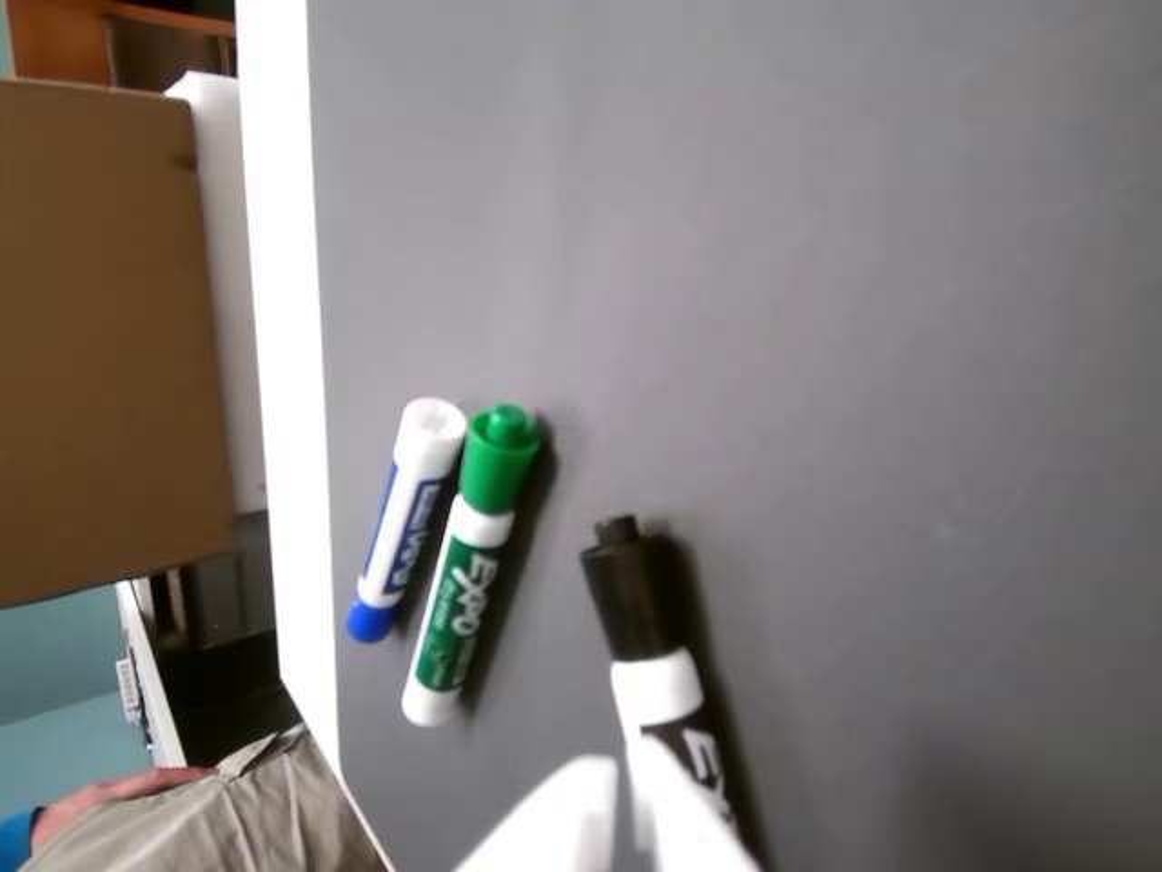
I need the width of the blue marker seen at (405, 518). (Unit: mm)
Around 17 mm across.
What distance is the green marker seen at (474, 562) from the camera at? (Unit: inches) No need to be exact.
It's roughly 7 in from the lens.
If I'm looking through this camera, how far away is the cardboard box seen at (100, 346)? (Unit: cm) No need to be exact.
54 cm from the camera.
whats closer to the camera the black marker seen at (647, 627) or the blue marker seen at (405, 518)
The black marker is the nearer one.
